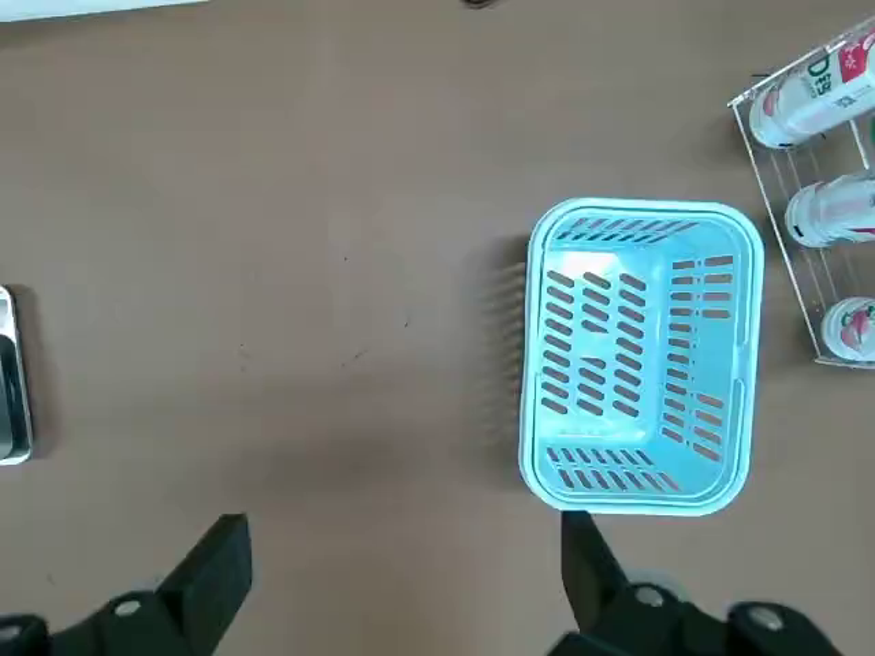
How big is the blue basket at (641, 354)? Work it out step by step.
True size ≈ 27.3 cm
Edge pixels: (628, 514), (641, 200)
Size in the image = √((641 - 628)² + (514 - 200)²) = 314 px
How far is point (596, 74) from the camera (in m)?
0.587
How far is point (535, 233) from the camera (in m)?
0.453
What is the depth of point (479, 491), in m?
0.616
